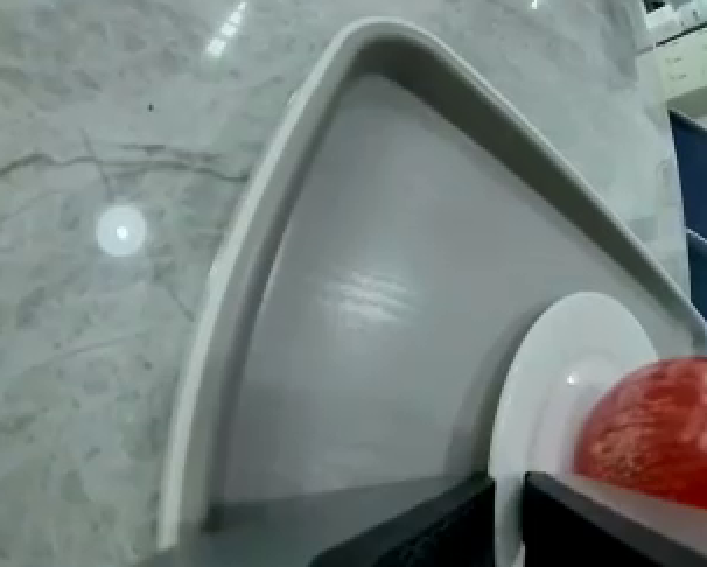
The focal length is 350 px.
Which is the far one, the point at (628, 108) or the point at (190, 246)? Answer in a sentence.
The point at (628, 108) sits farther back.
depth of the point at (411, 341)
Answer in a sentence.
Its depth is about 11.0 centimeters.
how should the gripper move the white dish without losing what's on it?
Hold the rim firmly, keep the dish level and move slowly so the round red item doesn't roll off.
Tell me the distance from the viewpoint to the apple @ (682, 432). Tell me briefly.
About 7.6 centimeters from the camera.
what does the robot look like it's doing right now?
It seems to be gripping the rim of a white plate at the tray, either picking it up or setting it down.
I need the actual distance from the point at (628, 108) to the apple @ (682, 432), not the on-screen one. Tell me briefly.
Estimated: 36.0 centimeters.
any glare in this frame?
Yes, overhead lights reflect off the shiny marbled surface and there's a softer sheen on the gray tray.
